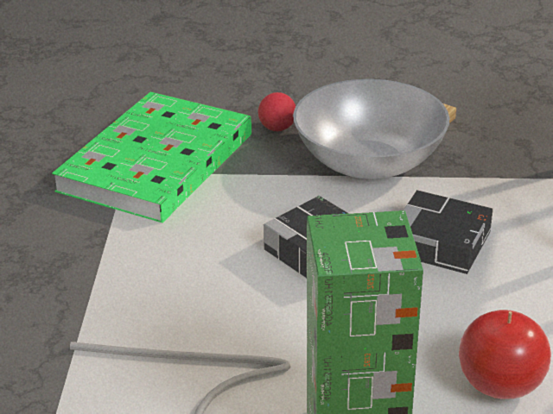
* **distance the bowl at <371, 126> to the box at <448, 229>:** 22.8cm
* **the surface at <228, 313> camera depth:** 98.4cm
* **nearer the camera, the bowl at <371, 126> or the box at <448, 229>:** the box
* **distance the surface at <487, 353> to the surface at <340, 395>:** 14.1cm
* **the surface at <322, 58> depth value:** 138.6cm
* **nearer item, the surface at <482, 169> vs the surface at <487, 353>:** the surface at <487, 353>
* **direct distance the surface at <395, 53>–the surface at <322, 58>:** 9.2cm
